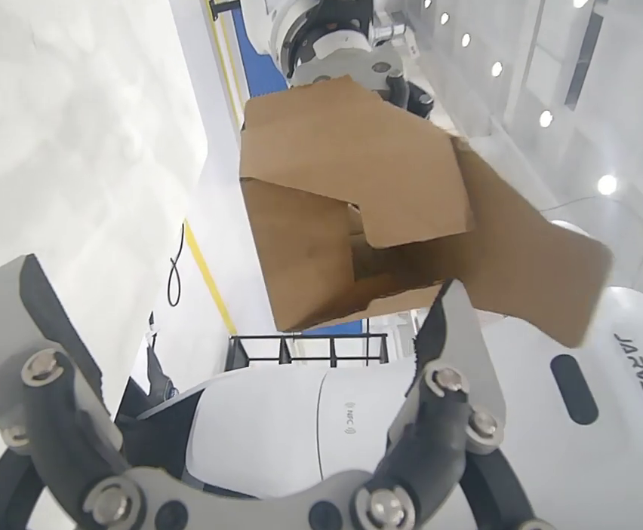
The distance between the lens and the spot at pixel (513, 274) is 5 in.
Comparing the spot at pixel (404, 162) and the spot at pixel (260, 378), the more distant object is the spot at pixel (260, 378).
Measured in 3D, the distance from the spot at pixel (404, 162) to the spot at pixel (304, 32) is 8 in.
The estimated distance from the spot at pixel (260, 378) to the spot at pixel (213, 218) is 79 in.
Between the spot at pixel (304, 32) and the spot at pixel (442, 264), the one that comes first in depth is the spot at pixel (442, 264).
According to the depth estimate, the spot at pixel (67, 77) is 11 in from the camera.
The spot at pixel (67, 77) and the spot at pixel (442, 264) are 14 in apart.
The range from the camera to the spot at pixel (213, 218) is 93 in.
